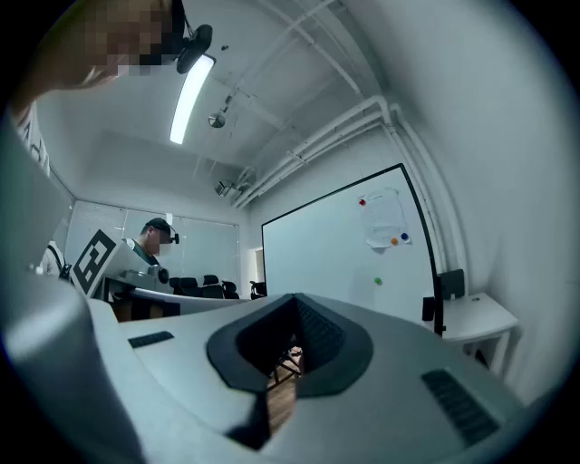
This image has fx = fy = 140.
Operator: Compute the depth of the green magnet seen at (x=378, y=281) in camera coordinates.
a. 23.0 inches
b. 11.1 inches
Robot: a.
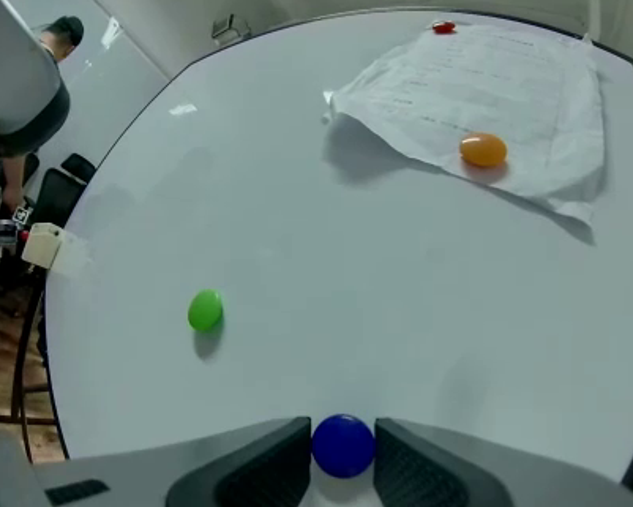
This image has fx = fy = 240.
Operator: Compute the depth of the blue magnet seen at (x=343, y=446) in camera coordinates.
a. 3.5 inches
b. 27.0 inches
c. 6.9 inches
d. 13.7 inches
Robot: a.
